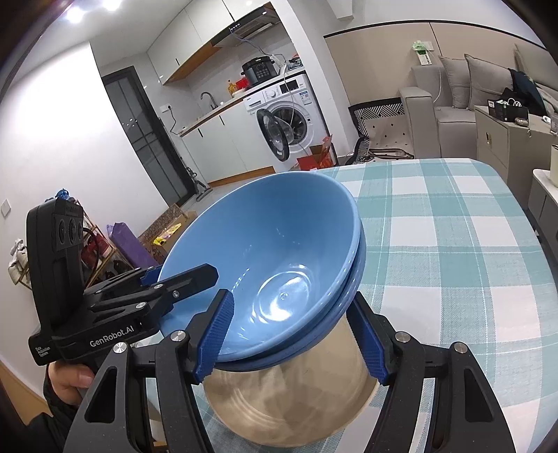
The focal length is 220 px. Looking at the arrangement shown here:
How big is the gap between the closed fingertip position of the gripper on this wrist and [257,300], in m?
0.083

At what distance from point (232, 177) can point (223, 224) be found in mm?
2442

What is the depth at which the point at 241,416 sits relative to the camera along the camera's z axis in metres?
0.161

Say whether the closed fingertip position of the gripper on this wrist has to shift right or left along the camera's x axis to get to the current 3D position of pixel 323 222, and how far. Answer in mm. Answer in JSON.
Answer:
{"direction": "right", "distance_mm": 27}

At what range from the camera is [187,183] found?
2.481 metres

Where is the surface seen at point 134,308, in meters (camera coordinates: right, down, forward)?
(-0.091, 0.040, 0.097)

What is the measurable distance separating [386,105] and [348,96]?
1.248 ft

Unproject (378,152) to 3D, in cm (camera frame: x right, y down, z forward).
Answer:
(78.4, -78.2, 165.2)

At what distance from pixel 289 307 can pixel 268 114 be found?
1.517 m

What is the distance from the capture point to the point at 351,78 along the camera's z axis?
5.021ft

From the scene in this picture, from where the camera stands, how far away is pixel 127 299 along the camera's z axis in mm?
109

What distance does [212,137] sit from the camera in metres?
2.105

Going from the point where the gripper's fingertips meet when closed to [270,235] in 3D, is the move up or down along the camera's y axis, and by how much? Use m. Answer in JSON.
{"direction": "up", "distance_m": 0.042}

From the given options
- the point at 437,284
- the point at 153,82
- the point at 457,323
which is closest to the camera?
the point at 457,323

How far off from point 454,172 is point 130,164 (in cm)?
197.3

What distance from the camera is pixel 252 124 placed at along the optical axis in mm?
1809

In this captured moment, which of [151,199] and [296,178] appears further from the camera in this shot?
[151,199]

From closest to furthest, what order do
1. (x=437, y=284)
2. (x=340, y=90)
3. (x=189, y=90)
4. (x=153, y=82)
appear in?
(x=437, y=284)
(x=340, y=90)
(x=153, y=82)
(x=189, y=90)

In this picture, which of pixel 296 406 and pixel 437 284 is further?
pixel 437 284

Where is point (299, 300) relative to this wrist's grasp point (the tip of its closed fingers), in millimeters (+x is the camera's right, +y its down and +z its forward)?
(7, 15, 51)

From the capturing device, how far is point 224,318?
104 millimetres

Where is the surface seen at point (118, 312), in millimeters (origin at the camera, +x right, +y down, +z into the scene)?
(-104, 43, 93)

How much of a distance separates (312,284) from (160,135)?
2789mm

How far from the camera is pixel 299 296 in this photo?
0.599 feet

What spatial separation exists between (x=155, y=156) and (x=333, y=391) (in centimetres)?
277.4

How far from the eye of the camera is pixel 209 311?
0.096 m

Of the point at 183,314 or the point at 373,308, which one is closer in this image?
the point at 183,314
